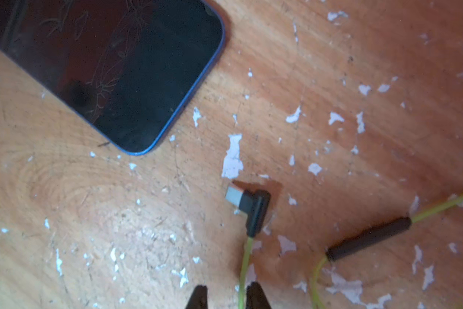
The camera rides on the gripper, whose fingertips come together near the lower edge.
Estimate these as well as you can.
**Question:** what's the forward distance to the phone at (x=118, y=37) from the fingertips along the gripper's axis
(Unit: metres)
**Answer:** 0.06 metres.

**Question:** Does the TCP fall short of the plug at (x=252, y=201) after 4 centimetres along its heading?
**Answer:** No.

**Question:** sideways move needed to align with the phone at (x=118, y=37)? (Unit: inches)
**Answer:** 2 inches left.

